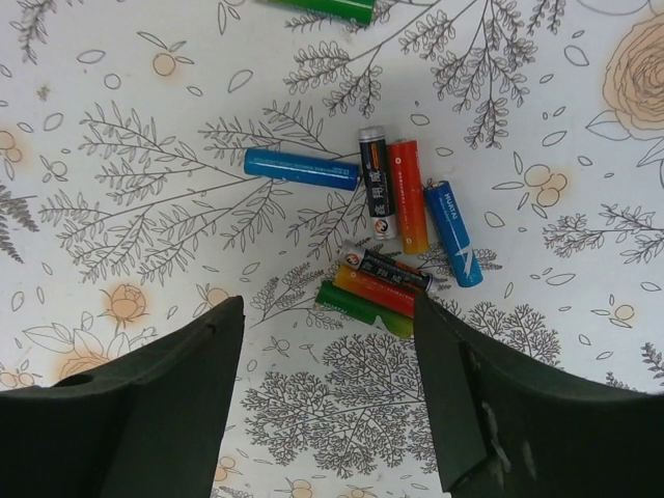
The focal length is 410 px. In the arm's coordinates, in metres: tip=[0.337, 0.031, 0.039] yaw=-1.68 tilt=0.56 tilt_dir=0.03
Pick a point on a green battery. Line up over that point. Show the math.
Green battery: pixel (333, 298)
Going straight down, the gripper lands at: (333, 285)
Error right in the picture ≈ 0.001 m
Error up in the picture ≈ -0.006 m
Picture right, in the arm's axes = (cos(yaw), sin(yaw)) = (cos(-1.68), sin(-1.68)) = (-0.109, -0.994)
Picture up, in the arm's axes = (-sin(yaw), cos(yaw)) = (0.994, -0.109)
Move = error right × picture right + error up × picture up = 0.001 × (-0.109, -0.994) + (-0.006) × (0.994, -0.109) = (-0.006, 0.000) m
Target = tip + move = (0.337, 0.031) + (-0.006, 0.000) = (0.331, 0.031) m
Distance to move = √((-0.006)² + 0.000²) = 0.006 m
Lined up to begin with (within 0.02 m)? 0.006 < 0.02, so yes
